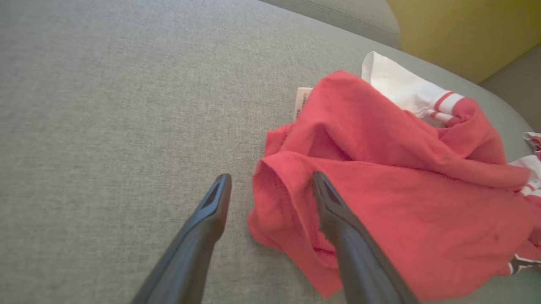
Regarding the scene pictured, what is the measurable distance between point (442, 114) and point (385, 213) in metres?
0.09

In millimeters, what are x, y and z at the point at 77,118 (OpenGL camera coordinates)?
(-115, 25, -118)

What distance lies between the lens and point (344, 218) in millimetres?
76

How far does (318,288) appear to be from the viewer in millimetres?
111

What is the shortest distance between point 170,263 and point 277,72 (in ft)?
0.58

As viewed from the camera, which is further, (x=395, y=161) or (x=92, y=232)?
(x=395, y=161)

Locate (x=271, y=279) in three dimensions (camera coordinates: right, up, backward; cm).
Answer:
(0.1, -6.7, -11.5)

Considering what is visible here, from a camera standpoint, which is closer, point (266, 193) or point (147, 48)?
point (266, 193)

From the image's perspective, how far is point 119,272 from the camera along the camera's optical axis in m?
0.10

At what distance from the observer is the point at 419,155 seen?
112mm

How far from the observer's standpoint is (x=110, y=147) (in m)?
0.12

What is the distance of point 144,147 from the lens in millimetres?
123

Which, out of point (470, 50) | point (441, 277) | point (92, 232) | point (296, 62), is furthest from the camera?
point (470, 50)

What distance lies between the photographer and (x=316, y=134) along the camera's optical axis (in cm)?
11.8

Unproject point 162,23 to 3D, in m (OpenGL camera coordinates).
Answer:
(-0.096, 0.123, -0.178)

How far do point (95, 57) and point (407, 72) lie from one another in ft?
0.86

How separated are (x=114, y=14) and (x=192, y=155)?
5.97 inches

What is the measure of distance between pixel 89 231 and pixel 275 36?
0.759ft

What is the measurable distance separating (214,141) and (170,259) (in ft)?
0.29

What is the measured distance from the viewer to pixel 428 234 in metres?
0.12

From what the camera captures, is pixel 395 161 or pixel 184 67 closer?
pixel 395 161

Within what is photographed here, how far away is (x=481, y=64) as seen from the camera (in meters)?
0.55

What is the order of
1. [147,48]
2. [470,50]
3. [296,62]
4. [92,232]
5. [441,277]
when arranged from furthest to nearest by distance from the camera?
[470,50]
[296,62]
[147,48]
[441,277]
[92,232]
